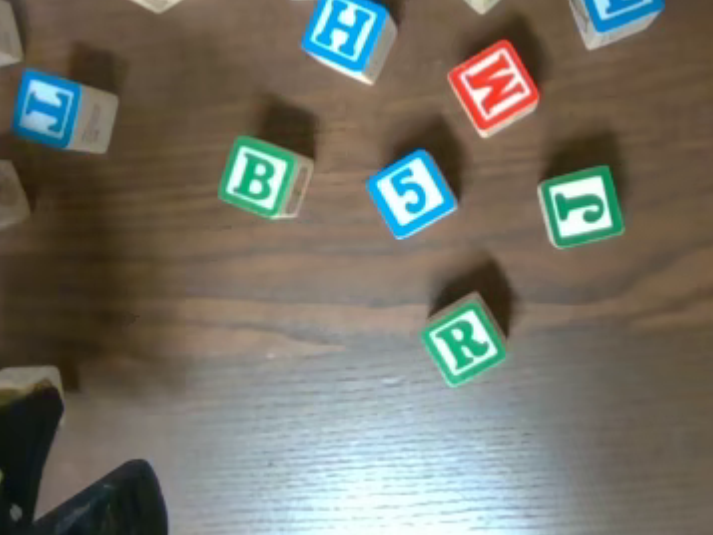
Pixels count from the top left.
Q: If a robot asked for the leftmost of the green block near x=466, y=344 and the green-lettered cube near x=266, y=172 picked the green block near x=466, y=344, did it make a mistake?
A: yes
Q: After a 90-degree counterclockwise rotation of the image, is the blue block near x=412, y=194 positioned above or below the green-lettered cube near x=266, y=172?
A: above
